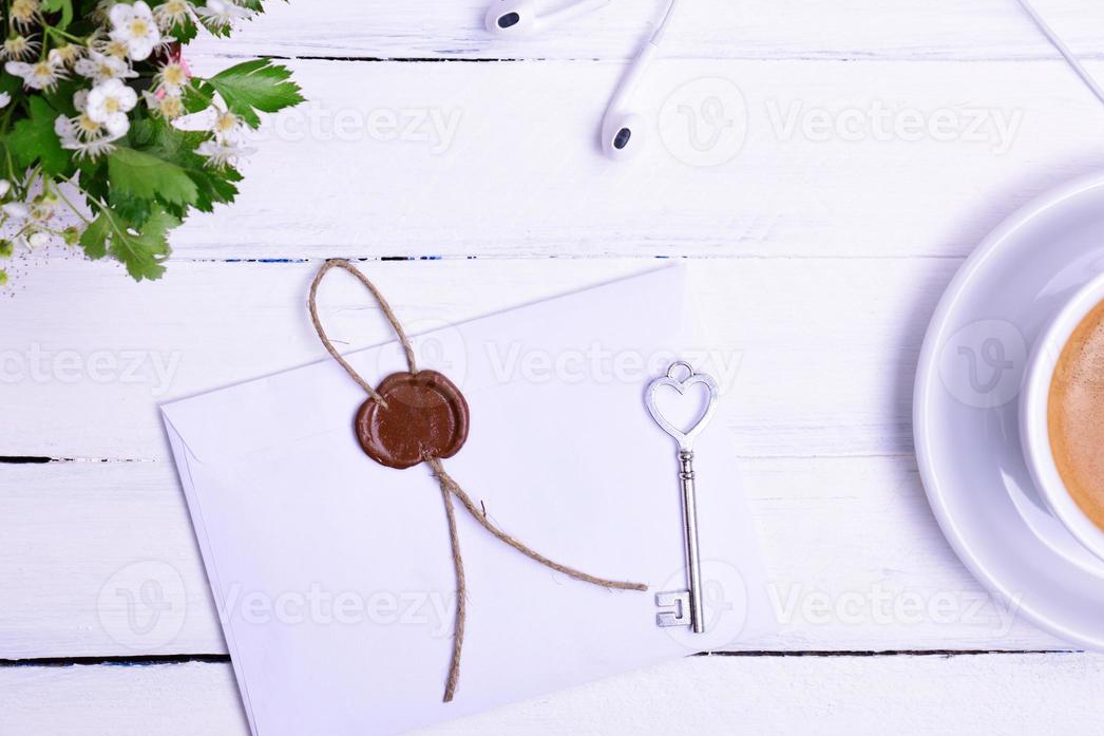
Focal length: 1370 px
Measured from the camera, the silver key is 41.9 centimetres away.
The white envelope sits 41.9 centimetres from the camera.
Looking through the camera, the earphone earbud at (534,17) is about 41.3 centimetres away.
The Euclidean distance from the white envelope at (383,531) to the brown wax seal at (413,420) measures 3.6 centimetres.
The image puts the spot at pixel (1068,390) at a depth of 38.5 centimetres.
